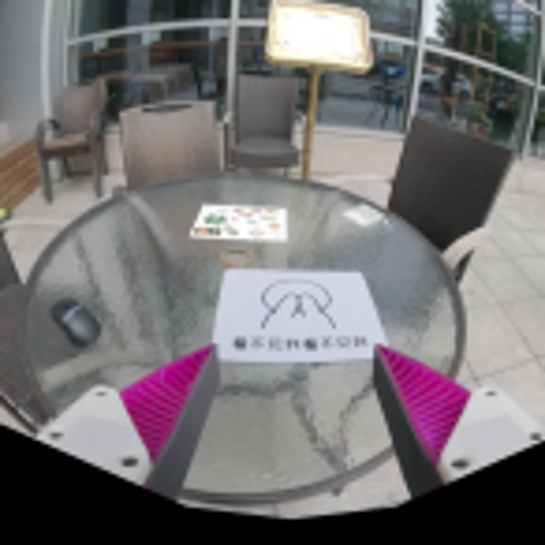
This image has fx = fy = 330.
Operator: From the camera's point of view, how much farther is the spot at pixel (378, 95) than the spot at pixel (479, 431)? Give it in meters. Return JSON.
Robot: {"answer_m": 2.69}
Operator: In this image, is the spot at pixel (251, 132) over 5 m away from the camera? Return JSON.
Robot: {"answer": false}
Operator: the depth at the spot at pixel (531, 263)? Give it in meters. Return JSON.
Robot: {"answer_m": 1.96}
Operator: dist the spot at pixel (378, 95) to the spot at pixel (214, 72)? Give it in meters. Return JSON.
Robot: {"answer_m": 1.64}
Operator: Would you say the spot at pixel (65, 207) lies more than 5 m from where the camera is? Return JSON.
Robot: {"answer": false}
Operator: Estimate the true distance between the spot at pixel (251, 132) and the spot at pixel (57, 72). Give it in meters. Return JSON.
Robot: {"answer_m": 2.14}
